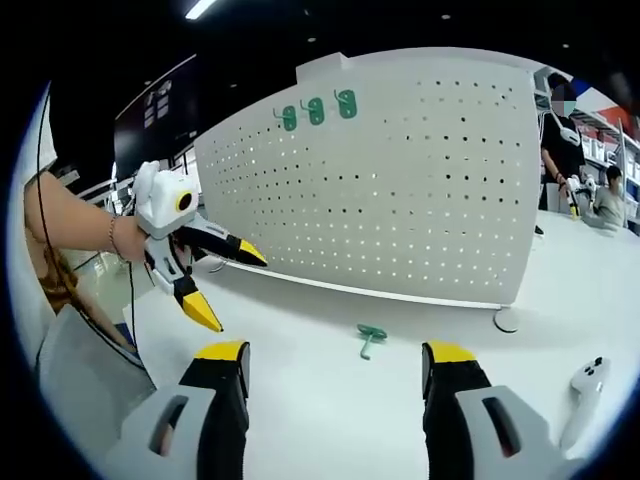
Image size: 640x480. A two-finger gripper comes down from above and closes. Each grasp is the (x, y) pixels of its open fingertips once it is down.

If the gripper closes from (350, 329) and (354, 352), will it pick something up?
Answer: No

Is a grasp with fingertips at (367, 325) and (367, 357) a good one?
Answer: Yes

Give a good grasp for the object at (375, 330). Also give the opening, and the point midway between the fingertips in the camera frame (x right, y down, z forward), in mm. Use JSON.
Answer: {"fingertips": [[371, 325], [379, 347]], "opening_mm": 45, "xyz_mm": [61, 126, 274]}

